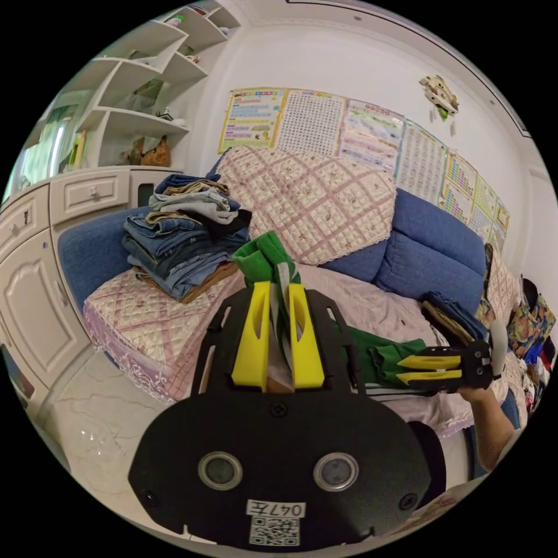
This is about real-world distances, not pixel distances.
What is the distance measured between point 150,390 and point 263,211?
165.2cm

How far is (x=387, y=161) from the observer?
5.742 feet

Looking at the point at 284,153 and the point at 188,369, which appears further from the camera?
the point at 284,153

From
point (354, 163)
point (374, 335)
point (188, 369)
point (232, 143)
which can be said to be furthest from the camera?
point (232, 143)

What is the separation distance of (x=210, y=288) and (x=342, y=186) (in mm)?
1499

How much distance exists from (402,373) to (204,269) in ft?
4.494

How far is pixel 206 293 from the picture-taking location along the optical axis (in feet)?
3.386

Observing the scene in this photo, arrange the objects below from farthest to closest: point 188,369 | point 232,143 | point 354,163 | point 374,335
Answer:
point 232,143
point 354,163
point 374,335
point 188,369

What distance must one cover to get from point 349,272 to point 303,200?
0.853 metres

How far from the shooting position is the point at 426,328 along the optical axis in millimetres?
1057

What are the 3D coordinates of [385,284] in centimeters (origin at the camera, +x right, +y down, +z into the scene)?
(112.5, 0.7, 157.1)

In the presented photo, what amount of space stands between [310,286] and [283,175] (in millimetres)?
1169

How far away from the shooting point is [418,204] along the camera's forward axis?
1390mm

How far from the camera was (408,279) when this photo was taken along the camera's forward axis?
1443 mm

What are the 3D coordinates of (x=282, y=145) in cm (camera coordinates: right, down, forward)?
(2.7, -213.5, 199.7)

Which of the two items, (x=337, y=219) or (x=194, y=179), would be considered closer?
(x=194, y=179)

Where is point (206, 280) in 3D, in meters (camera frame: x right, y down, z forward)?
(-0.538, -0.025, 1.110)

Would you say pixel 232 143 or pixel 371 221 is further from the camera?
pixel 232 143

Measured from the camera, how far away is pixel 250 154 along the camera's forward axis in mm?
1534

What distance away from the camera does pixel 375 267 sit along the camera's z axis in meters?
1.568

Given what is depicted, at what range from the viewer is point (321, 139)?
1.849 meters

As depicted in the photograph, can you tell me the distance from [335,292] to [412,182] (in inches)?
92.13

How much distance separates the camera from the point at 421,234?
1.390 m
